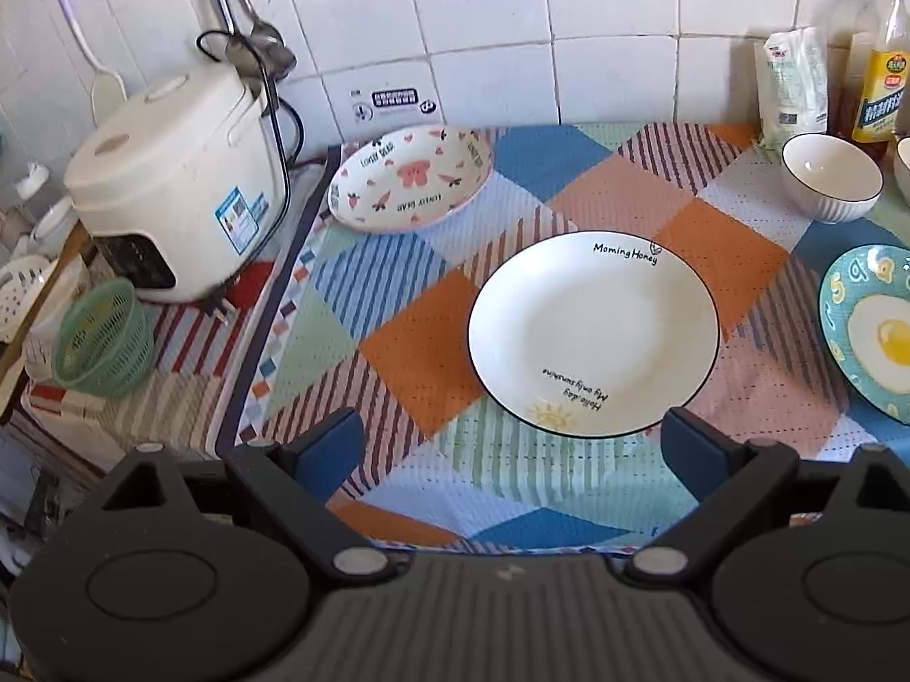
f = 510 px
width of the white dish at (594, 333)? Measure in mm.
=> 199
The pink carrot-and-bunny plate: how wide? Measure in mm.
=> 201
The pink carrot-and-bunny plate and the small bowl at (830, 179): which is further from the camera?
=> pink carrot-and-bunny plate
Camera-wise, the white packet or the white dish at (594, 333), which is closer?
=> white dish
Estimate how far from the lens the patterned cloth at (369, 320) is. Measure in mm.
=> 485
